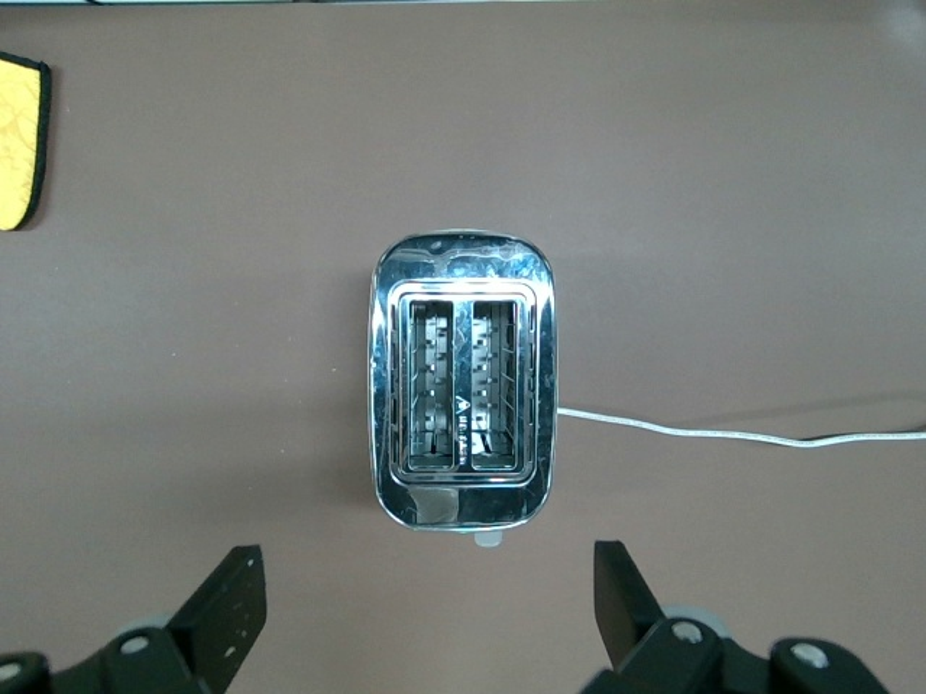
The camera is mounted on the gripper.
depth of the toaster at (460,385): 46.0 centimetres
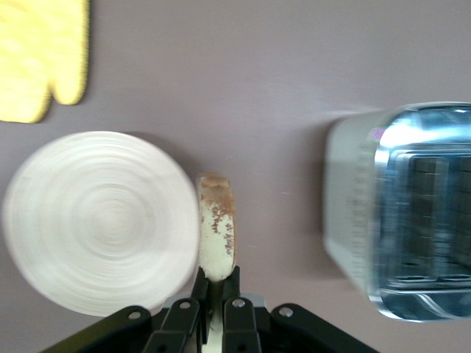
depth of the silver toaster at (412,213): 31.7 centimetres
